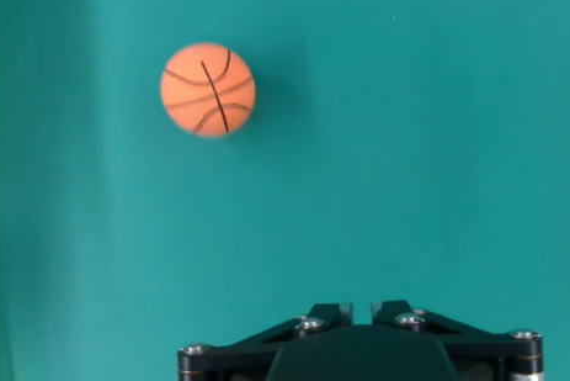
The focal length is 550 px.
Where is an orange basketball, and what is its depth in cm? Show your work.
Pixel: (206, 79)
Edges: (161, 90), (254, 90)
Span in the image = 254 − 161 = 93 px
Real span ≈ 5.9 cm
Depth = focal length × real span / span in the image = 550 × 5.9 / 93 = 34.9 cm
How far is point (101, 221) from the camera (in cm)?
41.7
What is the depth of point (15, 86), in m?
0.42
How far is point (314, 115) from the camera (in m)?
0.41
